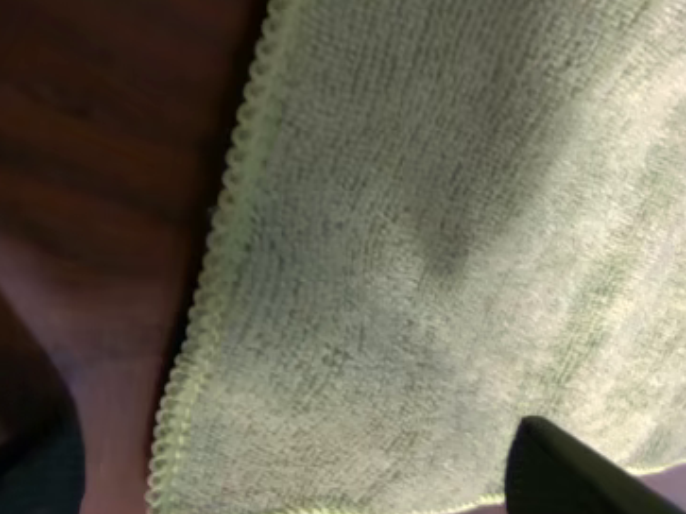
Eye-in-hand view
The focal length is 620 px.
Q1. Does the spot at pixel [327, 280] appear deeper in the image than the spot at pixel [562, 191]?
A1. No

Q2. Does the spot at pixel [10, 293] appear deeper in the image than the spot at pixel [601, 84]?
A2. No

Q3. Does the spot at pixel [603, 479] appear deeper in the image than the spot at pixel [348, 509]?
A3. No

